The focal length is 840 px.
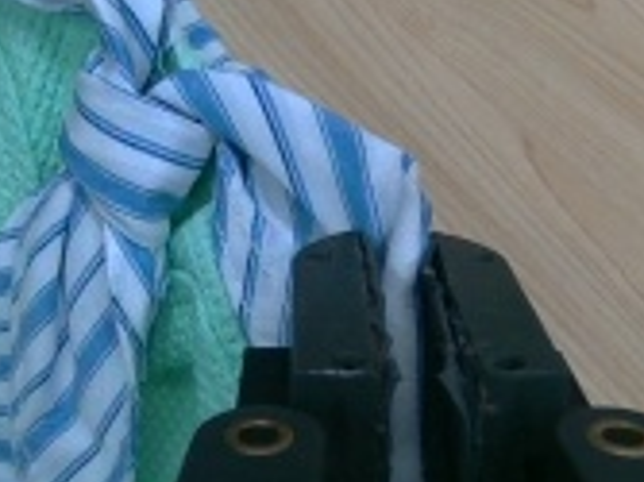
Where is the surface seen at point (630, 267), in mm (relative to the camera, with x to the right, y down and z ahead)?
(77, 7, 209)

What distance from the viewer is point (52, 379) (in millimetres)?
101

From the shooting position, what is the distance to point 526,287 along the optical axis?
0.204 meters

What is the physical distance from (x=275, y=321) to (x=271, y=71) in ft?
0.459

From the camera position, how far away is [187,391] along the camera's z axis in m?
0.103

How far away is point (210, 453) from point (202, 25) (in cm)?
5.9

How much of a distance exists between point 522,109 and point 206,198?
14.5 cm

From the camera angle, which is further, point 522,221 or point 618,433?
point 522,221

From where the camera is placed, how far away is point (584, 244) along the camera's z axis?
0.210m

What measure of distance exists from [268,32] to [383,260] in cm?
15.2

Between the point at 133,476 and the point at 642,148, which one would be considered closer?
the point at 133,476

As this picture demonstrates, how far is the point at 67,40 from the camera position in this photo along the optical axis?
11.6 centimetres

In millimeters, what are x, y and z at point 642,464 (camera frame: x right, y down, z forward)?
(25, 18, 65)

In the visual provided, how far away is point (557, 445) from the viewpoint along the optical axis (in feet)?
0.225

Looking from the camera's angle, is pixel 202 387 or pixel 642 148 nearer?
pixel 202 387

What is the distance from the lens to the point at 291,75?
0.223 meters

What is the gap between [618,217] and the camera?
21.4 centimetres

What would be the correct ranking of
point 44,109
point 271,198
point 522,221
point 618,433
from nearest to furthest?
point 618,433 → point 271,198 → point 44,109 → point 522,221

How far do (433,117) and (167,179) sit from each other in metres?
0.136

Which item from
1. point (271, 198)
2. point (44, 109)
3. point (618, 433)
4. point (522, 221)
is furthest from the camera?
point (522, 221)

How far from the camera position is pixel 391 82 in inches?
8.84

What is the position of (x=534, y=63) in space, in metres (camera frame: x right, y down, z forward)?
(0.058, -0.049, 0.232)

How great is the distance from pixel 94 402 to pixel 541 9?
0.188 m
